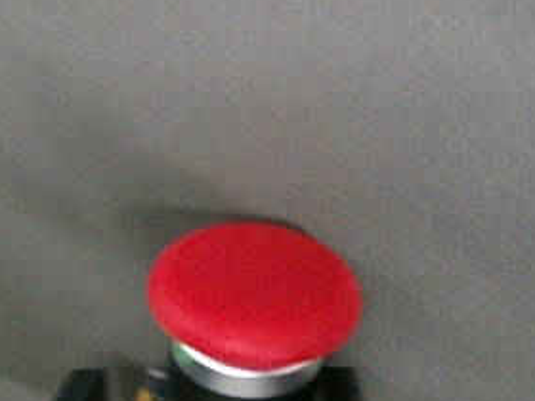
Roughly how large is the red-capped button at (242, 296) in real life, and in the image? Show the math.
Real size ≈ 3.8 cm
Opposite edges: (149, 296), (360, 296)
Apparent size = 360 − 149 = 211 px
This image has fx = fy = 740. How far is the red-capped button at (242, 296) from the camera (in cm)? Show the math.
Depth = focal length × real size / apparent size = 740 × 3.8 / 211 = 13.3 cm
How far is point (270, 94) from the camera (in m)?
0.14
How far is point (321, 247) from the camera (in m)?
0.14
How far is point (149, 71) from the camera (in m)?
0.14
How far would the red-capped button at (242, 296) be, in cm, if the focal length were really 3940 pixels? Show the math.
Depth = focal length × real size / apparent size = 3940 × 3.8 / 211 = 71.0 cm
